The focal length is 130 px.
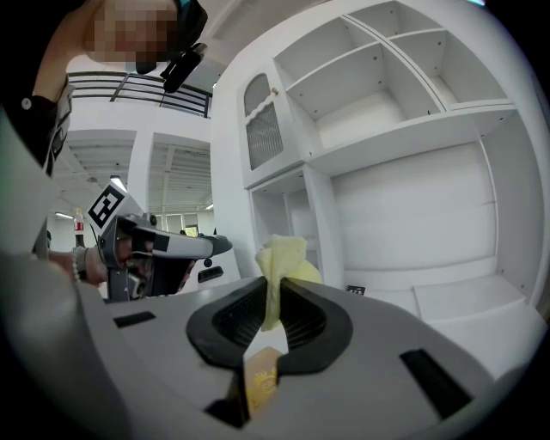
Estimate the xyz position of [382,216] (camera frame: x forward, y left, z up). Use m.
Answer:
(0.431, -0.424, -0.002)

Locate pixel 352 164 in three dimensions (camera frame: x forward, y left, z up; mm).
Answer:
(415, -280, 189)

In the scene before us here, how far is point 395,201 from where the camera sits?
395 millimetres

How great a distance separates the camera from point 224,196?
4.336 feet

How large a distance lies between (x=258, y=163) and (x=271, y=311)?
0.491 m

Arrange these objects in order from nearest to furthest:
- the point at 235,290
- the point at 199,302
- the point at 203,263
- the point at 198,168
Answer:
the point at 199,302 → the point at 235,290 → the point at 203,263 → the point at 198,168

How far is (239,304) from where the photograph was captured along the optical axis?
0.066 m

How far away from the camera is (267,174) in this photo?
1.473 feet

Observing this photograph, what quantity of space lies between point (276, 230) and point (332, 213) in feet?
0.905

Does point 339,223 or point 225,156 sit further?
point 225,156

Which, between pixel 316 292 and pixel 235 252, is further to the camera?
pixel 235 252

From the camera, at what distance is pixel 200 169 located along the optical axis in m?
2.661

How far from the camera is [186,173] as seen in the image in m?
2.625

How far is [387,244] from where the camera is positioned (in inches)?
16.51

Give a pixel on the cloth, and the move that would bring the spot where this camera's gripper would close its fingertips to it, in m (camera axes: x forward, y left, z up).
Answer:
(281, 258), offset (-0.001, -0.012, 0.018)

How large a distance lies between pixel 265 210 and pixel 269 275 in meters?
0.500

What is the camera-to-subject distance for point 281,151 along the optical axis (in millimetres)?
406

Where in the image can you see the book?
(260, 380)

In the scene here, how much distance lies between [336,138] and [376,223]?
0.406 metres
